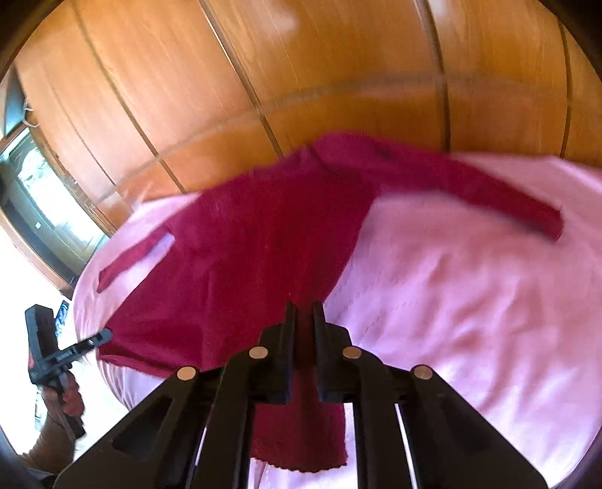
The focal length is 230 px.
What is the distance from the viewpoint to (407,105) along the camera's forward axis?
326mm

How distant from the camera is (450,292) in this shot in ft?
0.562

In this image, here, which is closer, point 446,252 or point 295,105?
point 446,252

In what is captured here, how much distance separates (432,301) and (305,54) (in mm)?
419

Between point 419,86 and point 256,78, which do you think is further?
point 256,78

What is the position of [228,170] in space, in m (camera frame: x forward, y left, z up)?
(0.551, 0.179, 0.201)

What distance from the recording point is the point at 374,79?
0.308 m

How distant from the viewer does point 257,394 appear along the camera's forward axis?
64 mm

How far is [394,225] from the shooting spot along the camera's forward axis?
0.815 ft

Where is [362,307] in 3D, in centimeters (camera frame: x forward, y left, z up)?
(19.8, -5.8, -5.2)

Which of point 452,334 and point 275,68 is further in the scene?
point 275,68

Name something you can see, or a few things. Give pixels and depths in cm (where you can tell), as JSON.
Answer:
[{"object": "window", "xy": [38, 196]}, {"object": "sheet", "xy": [470, 301], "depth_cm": 15.8}, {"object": "garment", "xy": [245, 256]}]

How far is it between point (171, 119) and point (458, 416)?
657 mm

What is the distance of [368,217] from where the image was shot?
27.1 centimetres

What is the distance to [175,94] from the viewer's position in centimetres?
38.7

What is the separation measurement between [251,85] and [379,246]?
385mm

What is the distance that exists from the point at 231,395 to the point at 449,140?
0.497 metres

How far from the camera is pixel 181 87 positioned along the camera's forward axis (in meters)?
0.375
